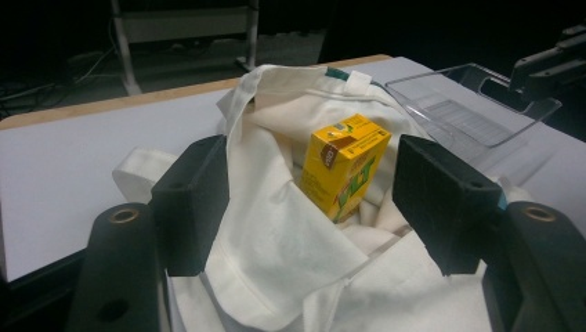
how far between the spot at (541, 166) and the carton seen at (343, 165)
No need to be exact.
41 cm
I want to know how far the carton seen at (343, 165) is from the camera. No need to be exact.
23 cm
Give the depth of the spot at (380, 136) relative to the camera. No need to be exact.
26 cm
